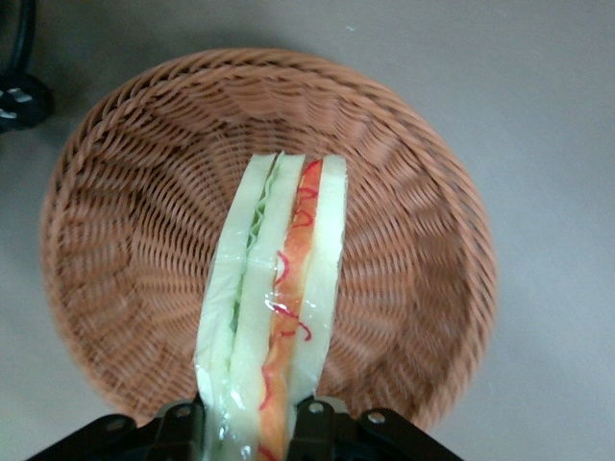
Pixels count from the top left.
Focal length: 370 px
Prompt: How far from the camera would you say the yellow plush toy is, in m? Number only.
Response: can't see any yellow plush toy

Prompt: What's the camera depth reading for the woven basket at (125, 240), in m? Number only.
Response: 0.28

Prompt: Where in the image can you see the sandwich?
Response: (273, 298)

